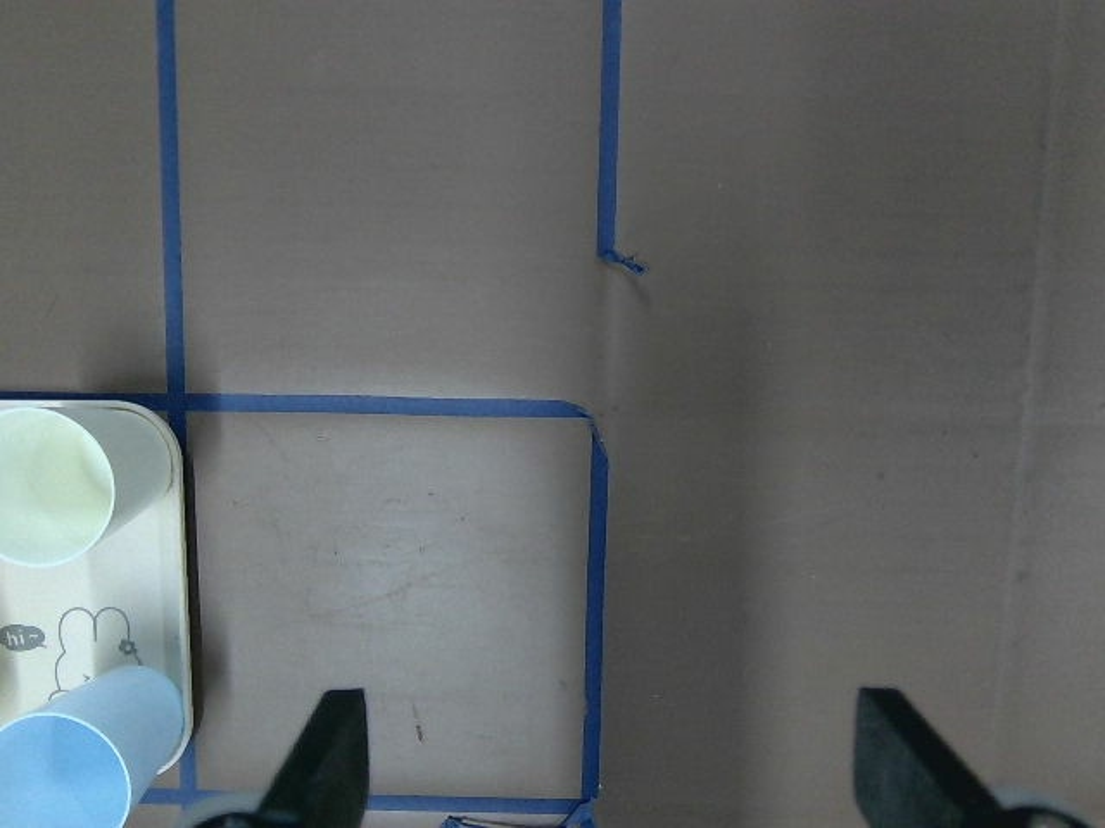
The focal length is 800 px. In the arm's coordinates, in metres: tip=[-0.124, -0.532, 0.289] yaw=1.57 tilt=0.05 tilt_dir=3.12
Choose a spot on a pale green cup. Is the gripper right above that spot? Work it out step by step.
Pale green cup: at (44, 482)
Going straight down, the gripper lands at: (582, 485)
Error right in the picture ≈ -0.306 m
Error up in the picture ≈ 0.010 m
Picture right, in the arm's axes = (cos(yaw), sin(yaw)) = (cos(1.57), sin(1.57)) = (0.001, 1.000)
Picture up, in the arm's axes = (-sin(yaw), cos(yaw)) = (-1.000, 0.001)
Move = error right · picture right + error up · picture up = -0.306 · (0.001, 1.000) + 0.010 · (-1.000, 0.001) = (-0.010, -0.306) m
Target = tip + move = (-0.124, -0.532) + (-0.010, -0.306) = (-0.134, -0.838) m
Distance to move = √((-0.010)² + (-0.306)²) = 0.306 m
Lined up (within 0.02 m)? 0.306 ≥ 0.02, so no
